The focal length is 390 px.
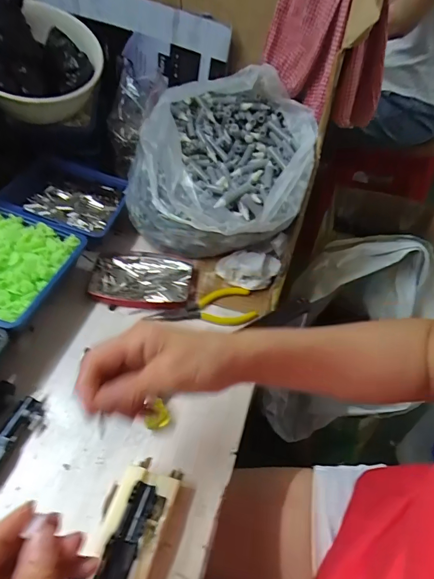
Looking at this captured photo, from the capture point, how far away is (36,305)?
15.75 inches

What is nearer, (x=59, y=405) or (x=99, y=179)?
(x=59, y=405)

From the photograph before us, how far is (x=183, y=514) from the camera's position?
0.319 meters

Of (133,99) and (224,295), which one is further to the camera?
(133,99)

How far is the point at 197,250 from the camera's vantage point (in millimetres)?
491

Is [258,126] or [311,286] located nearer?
[258,126]

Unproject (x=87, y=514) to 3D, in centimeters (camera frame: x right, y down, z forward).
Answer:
(-10.5, 18.2, 31.3)

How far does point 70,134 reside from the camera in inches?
20.64

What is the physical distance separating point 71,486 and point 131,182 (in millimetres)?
355

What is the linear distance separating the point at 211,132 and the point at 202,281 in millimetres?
194

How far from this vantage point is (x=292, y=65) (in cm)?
49.0

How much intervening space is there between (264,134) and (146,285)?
0.816ft

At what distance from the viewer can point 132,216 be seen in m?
0.511

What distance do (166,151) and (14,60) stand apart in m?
0.212

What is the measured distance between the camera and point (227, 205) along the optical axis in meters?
0.422

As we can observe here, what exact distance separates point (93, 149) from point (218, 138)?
177mm

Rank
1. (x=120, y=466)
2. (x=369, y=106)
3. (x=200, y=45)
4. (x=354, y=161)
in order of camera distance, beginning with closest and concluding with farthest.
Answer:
1. (x=120, y=466)
2. (x=369, y=106)
3. (x=200, y=45)
4. (x=354, y=161)

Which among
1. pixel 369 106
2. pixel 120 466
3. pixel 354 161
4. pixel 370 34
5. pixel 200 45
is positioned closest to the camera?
pixel 120 466

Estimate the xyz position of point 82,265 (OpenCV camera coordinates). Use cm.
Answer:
(-17.6, -3.1, 50.6)

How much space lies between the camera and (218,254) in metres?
0.498

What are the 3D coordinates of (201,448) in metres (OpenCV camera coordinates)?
(-0.014, 0.145, 0.355)

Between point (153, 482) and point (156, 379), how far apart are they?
11.8 centimetres

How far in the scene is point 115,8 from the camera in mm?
550
